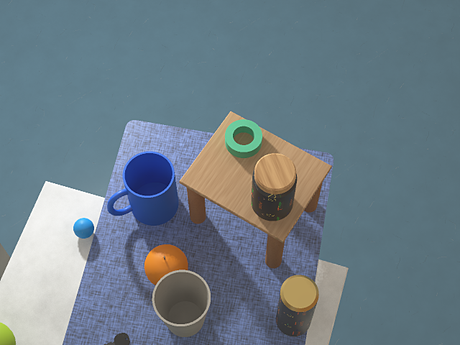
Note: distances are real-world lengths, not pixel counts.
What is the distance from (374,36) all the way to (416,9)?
0.531ft

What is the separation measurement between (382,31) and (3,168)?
3.702ft

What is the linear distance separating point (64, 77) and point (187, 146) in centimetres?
101.4

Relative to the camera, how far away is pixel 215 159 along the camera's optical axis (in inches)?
47.20

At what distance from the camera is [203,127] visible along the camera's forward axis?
2.198 meters

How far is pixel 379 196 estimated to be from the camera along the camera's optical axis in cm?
210.5

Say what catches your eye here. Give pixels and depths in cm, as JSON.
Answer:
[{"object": "ball", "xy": [83, 228], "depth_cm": 126.3}]

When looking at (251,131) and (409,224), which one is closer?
(251,131)

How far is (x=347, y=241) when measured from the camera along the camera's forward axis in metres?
2.050

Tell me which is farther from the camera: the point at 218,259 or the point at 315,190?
the point at 218,259

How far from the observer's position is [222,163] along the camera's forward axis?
1196mm

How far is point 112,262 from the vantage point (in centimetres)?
127.1

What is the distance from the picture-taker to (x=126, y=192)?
4.019 feet

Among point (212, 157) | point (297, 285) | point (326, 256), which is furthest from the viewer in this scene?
point (326, 256)

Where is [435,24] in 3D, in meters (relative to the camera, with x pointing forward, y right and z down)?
(2.348, 0.593, -0.427)

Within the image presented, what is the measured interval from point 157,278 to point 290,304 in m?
0.219

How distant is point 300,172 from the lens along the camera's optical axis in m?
1.189

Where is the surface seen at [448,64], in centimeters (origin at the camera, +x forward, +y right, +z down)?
(228.7, 61.4, -30.5)
